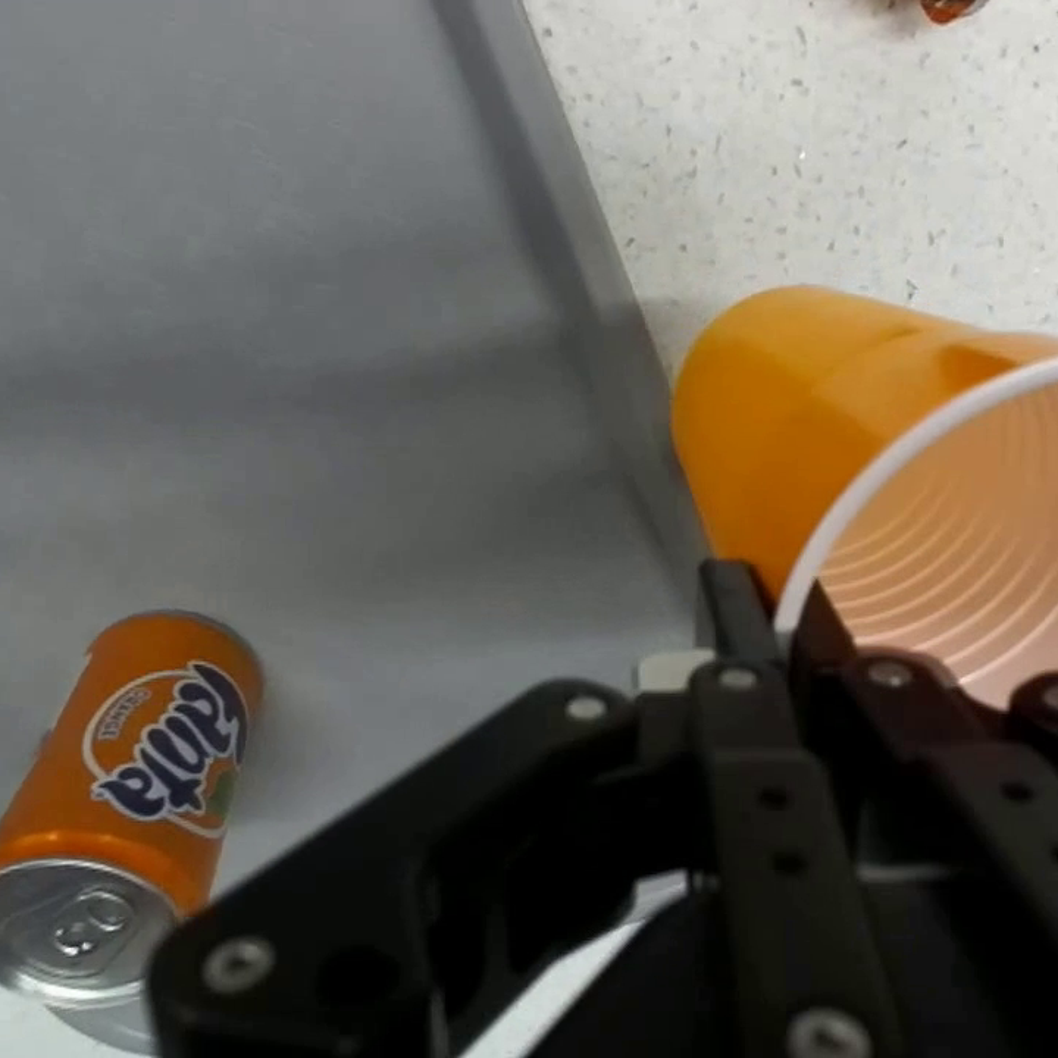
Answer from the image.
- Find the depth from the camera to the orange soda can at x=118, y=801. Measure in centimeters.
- 27.0 cm
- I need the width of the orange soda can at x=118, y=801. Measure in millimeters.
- 55 mm
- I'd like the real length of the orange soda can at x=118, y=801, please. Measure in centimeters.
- 11.5 cm
